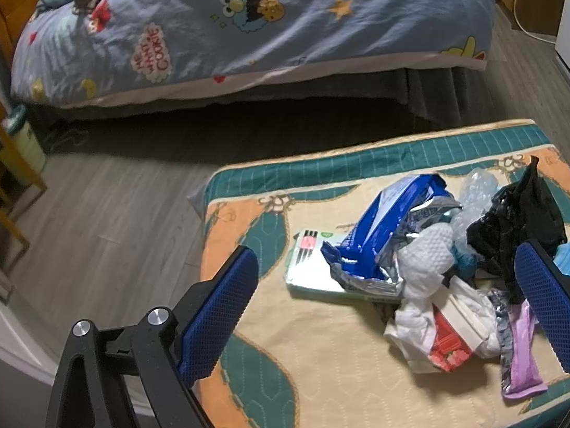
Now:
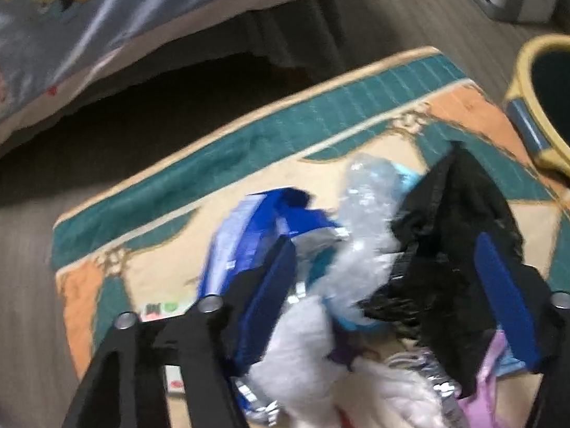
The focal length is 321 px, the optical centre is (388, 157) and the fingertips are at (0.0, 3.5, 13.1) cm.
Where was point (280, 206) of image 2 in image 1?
[431, 181]
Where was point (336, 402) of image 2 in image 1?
[434, 301]
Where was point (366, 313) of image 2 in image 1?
[470, 242]
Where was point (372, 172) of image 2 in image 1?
[484, 181]
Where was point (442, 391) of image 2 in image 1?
[500, 312]
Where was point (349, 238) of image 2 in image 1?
[466, 207]
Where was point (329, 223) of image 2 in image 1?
[456, 199]
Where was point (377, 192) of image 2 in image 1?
[485, 189]
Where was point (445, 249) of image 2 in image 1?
[521, 209]
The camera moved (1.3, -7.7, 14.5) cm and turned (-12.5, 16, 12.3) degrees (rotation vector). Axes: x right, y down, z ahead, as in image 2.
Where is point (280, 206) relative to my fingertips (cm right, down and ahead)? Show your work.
Same point in image 1: (431, 181)
Lens distortion: small
Corrected for the turn = (431, 181) rotated by (12.5, -16, -12.3) degrees = (338, 111)
Parallax in y = 111 - 206 = -95 px
Pixels from centre = 111 - 157 = -46 px
Depth = (focal length * move down - pixels from centre * move ahead) / parallax = (321 * (-7.7) - (-46) * 14.5) / (-95) = (-2471.7 - (-667)) / (-95) = -1804.7 / (-95) = 19.0 cm
Right of the camera ~ -6.7 cm
Down from the camera ~ 3.0 cm
From the fingertips = (right, down, depth) - fingertips = (-6.7, 3.0, 19.0) - (0.0, 3.5, 13.1) = (-6.7, -0.5, 5.9) cm
Between the fingers? no
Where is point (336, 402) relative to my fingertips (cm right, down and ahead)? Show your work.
Same point in image 1: (434, 301)
Lens distortion: too large to triangulate
Estimated depth ~ 14.2 cm
Right of the camera ~ -2.9 cm
Down from the camera ~ 13.9 cm
From the fingertips = (right, down, depth) - fingertips = (-2.9, 13.9, 14.2) - (0.0, 3.5, 13.1) = (-2.9, 10.4, 1.1) cm
Between the fingers? no
